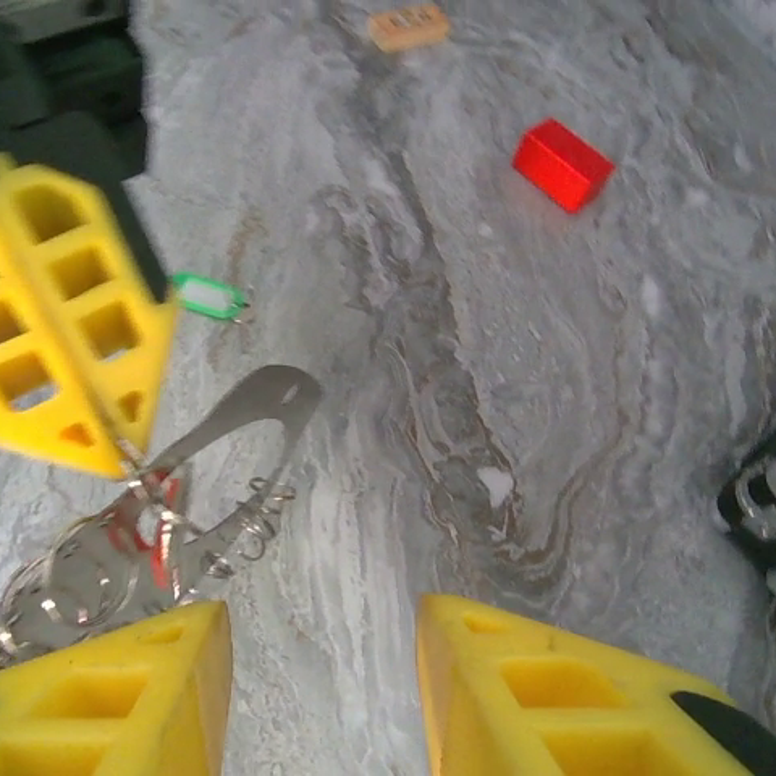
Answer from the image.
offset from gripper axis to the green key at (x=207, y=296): left 6.4 centimeters / down 3.6 centimeters
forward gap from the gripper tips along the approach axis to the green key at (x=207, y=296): 28.6 centimeters
